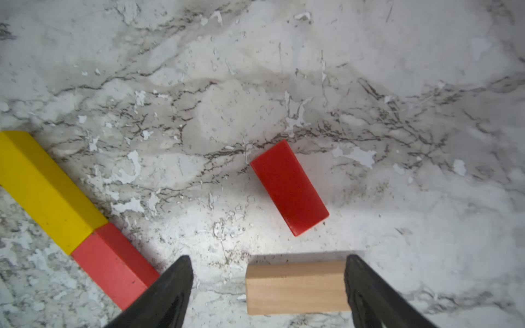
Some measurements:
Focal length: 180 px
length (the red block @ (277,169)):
6.0 cm.
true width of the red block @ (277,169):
2.8 cm.
